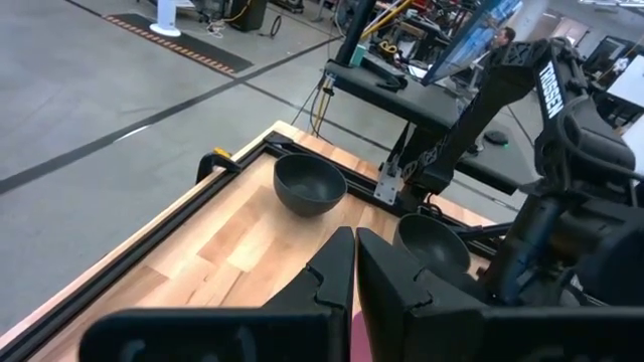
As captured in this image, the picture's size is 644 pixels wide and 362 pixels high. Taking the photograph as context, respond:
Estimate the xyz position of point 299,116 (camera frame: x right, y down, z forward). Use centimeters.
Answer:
(-21.8, -58.9, 281.4)

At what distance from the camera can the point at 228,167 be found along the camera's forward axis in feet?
2.149

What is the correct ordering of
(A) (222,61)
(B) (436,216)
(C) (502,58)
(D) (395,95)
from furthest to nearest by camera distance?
(A) (222,61)
(D) (395,95)
(B) (436,216)
(C) (502,58)

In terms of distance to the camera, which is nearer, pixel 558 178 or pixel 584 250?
pixel 584 250

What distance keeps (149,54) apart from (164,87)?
0.592m

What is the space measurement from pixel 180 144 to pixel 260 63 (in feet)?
5.972

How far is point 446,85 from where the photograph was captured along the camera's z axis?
1283mm

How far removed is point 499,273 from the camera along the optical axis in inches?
13.63

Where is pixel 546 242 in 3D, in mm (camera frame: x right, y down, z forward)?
(219, 58, 318)

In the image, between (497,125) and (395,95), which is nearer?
(395,95)

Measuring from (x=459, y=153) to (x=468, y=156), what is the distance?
42.8 centimetres

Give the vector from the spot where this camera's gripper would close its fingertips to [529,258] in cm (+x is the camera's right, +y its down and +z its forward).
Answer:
(19.8, 5.6, 21.8)

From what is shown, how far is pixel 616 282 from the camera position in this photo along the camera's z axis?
25.0cm

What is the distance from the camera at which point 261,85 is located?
3086 millimetres

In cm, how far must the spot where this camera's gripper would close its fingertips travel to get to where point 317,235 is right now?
52.1

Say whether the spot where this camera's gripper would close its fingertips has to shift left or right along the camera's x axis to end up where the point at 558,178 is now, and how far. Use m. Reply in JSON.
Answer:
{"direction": "right", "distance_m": 0.213}

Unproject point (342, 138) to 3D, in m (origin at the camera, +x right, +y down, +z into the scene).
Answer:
(0.150, -0.387, 2.736)

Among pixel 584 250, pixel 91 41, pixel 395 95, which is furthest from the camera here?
pixel 91 41

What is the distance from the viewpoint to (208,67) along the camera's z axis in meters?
3.033

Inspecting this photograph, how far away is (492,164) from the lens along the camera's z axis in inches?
40.82

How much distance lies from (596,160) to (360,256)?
0.331 m

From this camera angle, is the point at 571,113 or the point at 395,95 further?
the point at 395,95

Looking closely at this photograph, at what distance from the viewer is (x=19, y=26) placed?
2.501 m

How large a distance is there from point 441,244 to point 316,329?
2.196 feet

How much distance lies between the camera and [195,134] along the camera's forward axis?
2173 millimetres

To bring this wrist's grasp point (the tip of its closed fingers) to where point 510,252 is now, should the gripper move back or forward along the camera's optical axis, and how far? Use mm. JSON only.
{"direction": "forward", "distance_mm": 231}

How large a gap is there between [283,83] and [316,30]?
227.9 centimetres
